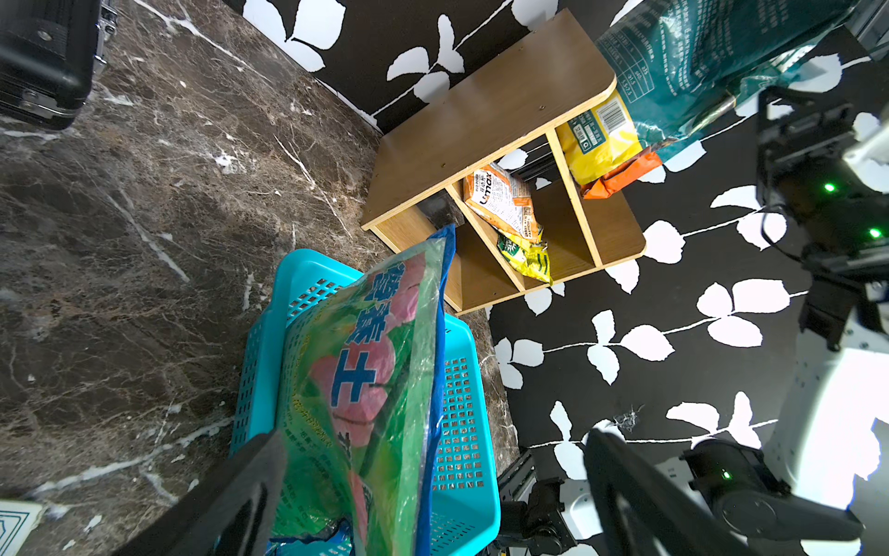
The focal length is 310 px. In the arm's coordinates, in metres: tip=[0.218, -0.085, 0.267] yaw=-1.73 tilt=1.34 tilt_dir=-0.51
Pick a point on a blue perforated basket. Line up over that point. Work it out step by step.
Blue perforated basket: pixel (472, 481)
Spot straight below the gripper: (117, 496)
Error right in the image ≈ 0.358 m
Error up in the image ≈ 0.038 m
Image right, in the arm's axes = (cos(yaw), sin(yaw)) = (cos(-1.73), sin(-1.73)) = (-0.159, -0.987)
Image up, in the arm's axes = (-sin(yaw), cos(yaw)) = (0.987, -0.159)
Move = error right × image right + error up × image up = 0.358 × (-0.159, -0.987) + 0.038 × (0.987, -0.159) = (-0.019, -0.359) m
New position = tip + move = (0.218, -0.085) + (-0.019, -0.359) = (0.199, -0.444) m
Distance to move = √((-0.019)² + (-0.359)²) = 0.360 m
Lined up already (within 0.02 m)? 0.360 ≥ 0.02, so no
